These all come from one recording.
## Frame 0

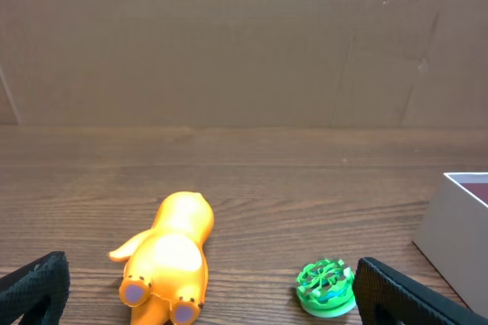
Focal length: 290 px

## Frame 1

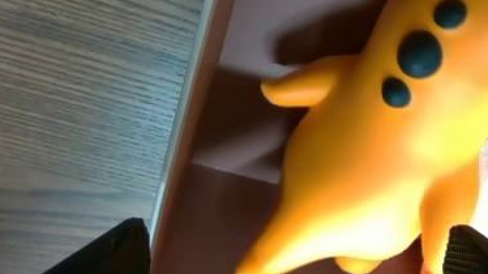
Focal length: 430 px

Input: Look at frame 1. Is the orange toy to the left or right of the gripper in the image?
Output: right
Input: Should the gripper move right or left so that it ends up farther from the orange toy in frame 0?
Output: right
